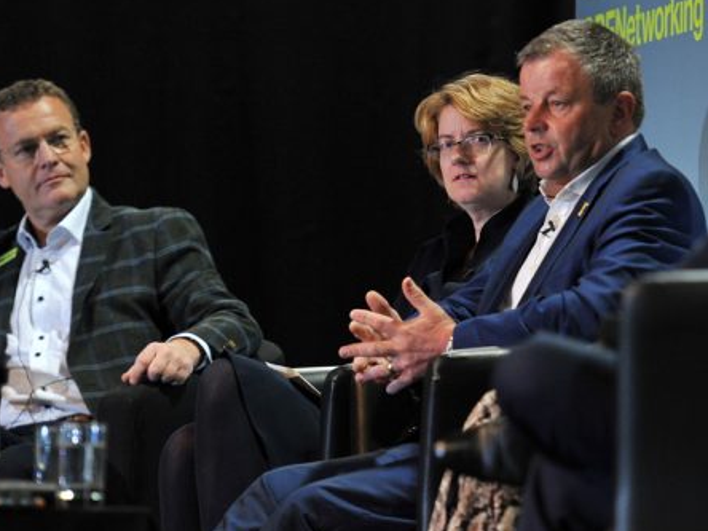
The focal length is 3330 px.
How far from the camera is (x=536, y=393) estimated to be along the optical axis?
3.99m

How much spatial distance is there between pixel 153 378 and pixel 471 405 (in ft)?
6.60

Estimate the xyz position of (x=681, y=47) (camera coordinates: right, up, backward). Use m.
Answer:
(0.94, 0.63, -9.56)

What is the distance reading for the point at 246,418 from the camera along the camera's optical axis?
7.46 m

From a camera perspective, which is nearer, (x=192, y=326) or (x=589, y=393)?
(x=589, y=393)

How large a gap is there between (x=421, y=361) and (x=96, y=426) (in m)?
2.19

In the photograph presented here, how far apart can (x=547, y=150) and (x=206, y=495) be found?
108 centimetres

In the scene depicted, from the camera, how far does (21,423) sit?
8.81 metres

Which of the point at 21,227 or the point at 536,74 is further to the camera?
the point at 21,227

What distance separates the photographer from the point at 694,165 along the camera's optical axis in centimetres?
930

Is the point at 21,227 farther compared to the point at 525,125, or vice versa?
the point at 21,227

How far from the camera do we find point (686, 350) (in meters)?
3.54

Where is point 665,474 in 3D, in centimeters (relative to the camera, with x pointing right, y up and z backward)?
(33, -22, -354)

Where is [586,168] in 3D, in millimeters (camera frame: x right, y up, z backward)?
(512, 215, -7333)

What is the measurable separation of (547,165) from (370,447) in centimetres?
75

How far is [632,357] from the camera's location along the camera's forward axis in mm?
3571

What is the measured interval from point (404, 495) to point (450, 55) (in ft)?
17.2

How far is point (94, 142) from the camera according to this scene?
35.7ft

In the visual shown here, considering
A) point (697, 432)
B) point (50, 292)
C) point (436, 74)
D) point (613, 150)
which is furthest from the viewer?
point (436, 74)

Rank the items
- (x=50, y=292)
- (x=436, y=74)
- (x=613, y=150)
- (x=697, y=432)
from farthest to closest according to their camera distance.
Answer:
(x=436, y=74) → (x=50, y=292) → (x=613, y=150) → (x=697, y=432)

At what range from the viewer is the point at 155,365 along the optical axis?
775 cm

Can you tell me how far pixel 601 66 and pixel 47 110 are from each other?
7.35 feet

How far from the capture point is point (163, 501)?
775 cm
